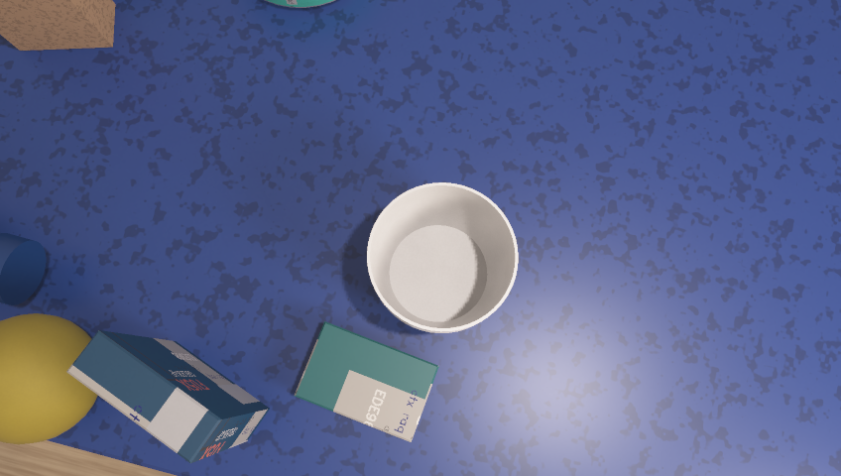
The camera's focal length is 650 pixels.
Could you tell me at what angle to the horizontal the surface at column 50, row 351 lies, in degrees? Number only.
49

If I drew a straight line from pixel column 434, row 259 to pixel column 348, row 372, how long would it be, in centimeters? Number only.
7

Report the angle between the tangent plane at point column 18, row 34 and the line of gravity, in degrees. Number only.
0

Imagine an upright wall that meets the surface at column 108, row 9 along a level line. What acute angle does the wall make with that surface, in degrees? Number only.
0

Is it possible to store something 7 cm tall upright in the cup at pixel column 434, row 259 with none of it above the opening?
No

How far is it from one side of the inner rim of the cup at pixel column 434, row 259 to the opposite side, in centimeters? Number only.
6

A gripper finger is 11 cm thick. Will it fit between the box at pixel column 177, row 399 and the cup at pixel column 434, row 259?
No

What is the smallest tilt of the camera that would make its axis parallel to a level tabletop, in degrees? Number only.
78

